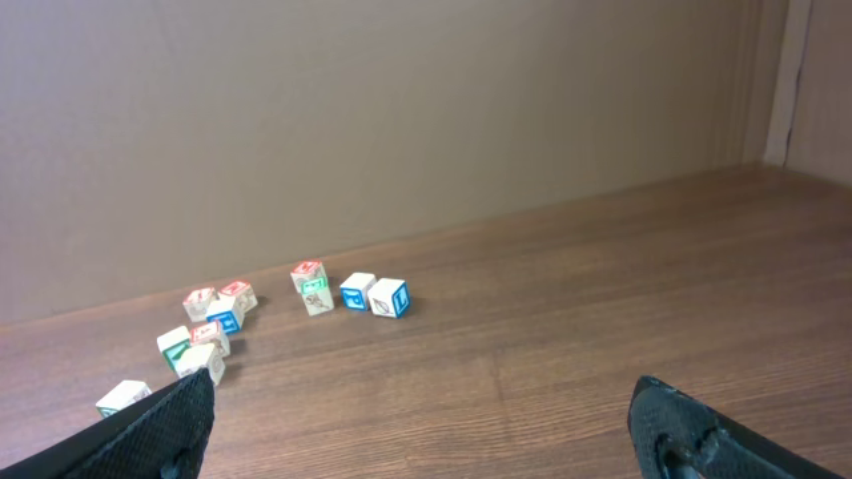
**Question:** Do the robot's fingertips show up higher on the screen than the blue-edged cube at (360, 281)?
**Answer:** No.

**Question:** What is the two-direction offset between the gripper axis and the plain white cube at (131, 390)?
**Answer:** 26.4 centimetres to the left; 21.4 centimetres down.

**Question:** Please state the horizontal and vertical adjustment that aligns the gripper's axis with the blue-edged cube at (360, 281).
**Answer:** 7.2 centimetres to the left; 17.6 centimetres down.

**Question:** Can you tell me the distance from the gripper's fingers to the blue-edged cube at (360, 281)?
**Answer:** 40.0 centimetres.

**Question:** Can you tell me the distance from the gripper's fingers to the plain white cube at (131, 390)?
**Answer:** 40.4 centimetres.

